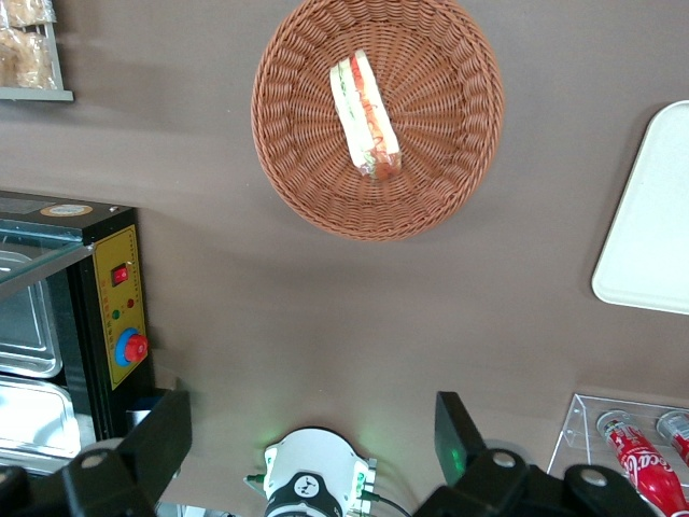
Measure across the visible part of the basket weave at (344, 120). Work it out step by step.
True span ≈ 29.2 cm
Edge pixels: (252, 120), (501, 120)
Span in pixels = 501 - 252 = 249 px
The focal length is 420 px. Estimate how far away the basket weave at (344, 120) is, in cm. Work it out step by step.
Distance from the camera = focal length × true span / span in pixels = 420 × 29.2 / 249 = 49.3 cm
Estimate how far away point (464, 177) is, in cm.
50.9
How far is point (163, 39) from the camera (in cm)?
53.4
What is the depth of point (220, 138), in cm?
57.2
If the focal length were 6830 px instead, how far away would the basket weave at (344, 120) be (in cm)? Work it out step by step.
Distance from the camera = focal length × true span / span in pixels = 6830 × 29.2 / 249 = 800.9 cm
